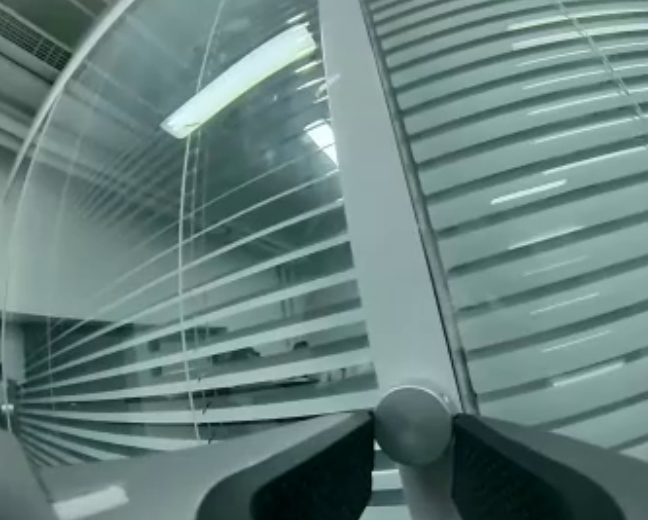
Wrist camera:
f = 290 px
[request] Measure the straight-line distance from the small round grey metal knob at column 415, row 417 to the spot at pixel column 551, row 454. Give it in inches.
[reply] 2.2 in
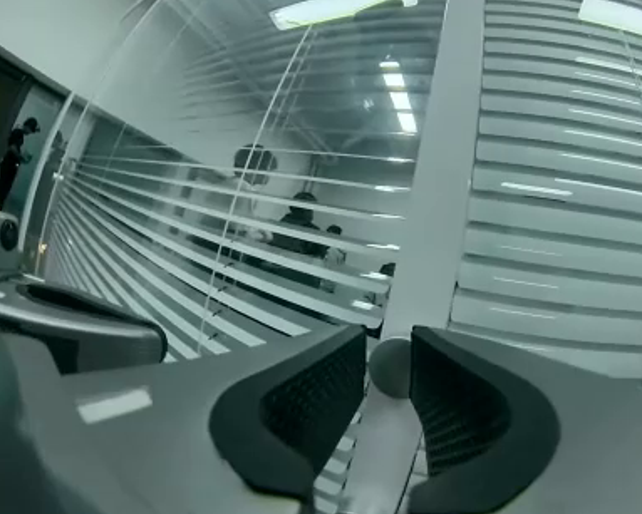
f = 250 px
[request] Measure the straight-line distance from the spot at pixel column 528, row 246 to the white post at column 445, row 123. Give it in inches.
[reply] 3.7 in
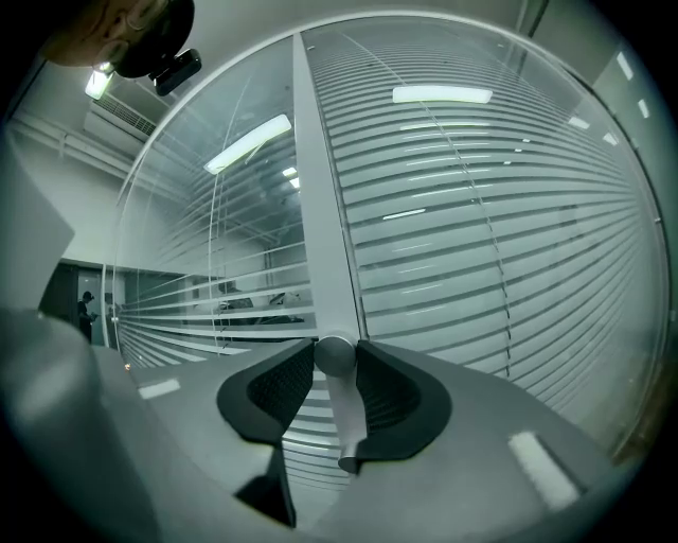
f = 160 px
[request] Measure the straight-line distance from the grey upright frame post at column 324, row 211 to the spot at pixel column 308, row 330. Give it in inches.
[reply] 4.8 in
